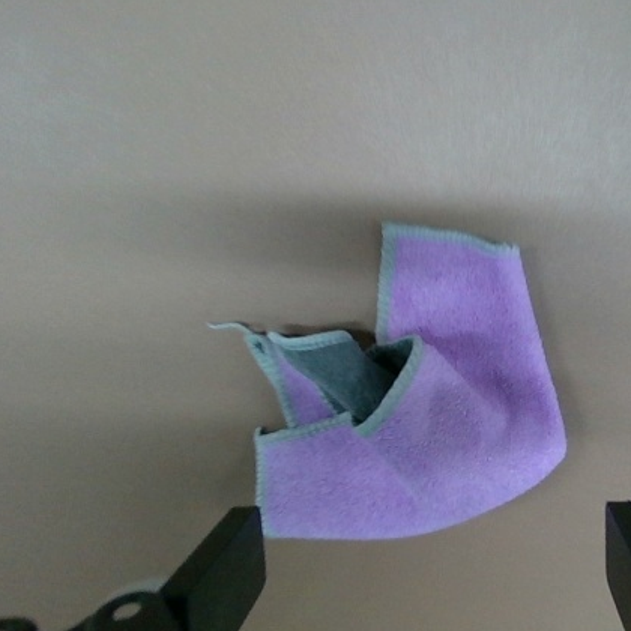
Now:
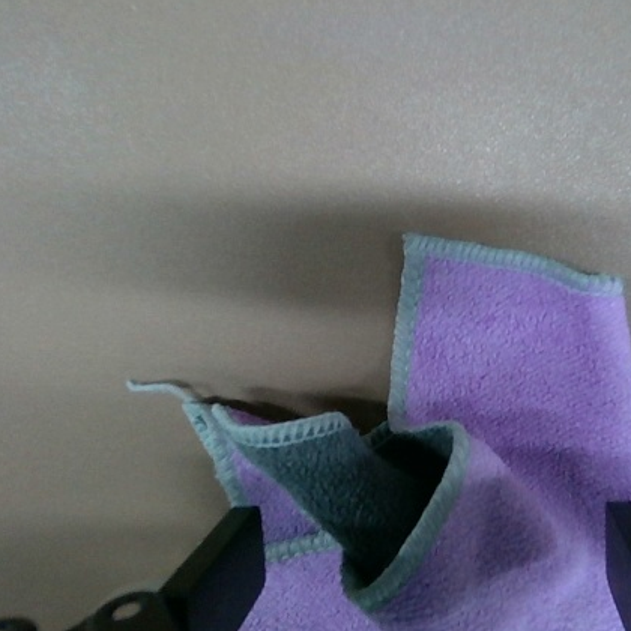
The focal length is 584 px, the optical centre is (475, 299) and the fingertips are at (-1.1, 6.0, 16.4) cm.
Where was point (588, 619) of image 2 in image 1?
[503, 457]
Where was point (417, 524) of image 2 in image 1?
[391, 388]
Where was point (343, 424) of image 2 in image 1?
[348, 337]
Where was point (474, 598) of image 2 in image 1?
[427, 433]
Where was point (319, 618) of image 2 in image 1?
[337, 467]
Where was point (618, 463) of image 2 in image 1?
[522, 363]
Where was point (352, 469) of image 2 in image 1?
[354, 363]
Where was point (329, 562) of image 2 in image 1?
[342, 433]
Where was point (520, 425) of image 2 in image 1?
[460, 342]
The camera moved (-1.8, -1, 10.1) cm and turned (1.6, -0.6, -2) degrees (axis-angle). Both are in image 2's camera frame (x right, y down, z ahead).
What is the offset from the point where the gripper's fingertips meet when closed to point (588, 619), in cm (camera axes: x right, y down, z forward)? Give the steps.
Match in image 1: (503, 457)
Lens distortion: small
Corrected for the turn = (503, 457) rotated by (-1.6, 0.6, 2) degrees = (504, 476)
Disparity in y = 476 - 619 = -143 px
Pixels from centre = 476 - 299 = 177 px
Depth = (focal length * move down - pixels from centre * move ahead) / disparity = (584 * (-1) - 177 * 10.1) / (-143) = (-584 - 1787.7) / (-143) = -2371.7 / (-143) = 16.6 cm
Right of the camera = (x - centre x) * depth / focal length = (588 - 475) * 16.6 / 584 = 3.2 cm
Down from the camera = (y - centre y) * depth / focal length = (619 - 299) * 16.6 / 584 = 9.1 cm
Offset = (right, down, depth) - fingertips = (3.2, 9.1, 16.6) - (-1.1, 6.0, 16.4) = (4.3, 3.1, 0.2) cm
Between the fingers? no
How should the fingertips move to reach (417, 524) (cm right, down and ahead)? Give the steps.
Match in image 1: (391, 388)
Lens distortion: small
Corrected for the turn = (391, 388) rotated by (-1.6, 0.6, 2) degrees = (394, 402)
Disparity in y = 402 - 524 = -122 px
Pixels from centre = 402 - 299 = 103 px
Depth = (focal length * move down - pixels from centre * move ahead) / disparity = (584 * (-1) - 103 * 10.1) / (-122) = (-584 - 1040.3) / (-122) = -1624.3 / (-122) = 13.3 cm
Right of the camera = (x - centre x) * depth / focal length = (417 - 475) * 13.3 / 584 = -1.3 cm
Down from the camera = (y - centre y) * depth / focal length = (524 - 299) * 13.3 / 584 = 5.1 cm
Offset = (right, down, depth) - fingertips = (-1.3, 5.1, 13.3) - (-1.1, 6.0, 16.4) = (-0.2, -0.9, -3.1) cm
Between the fingers? maybe
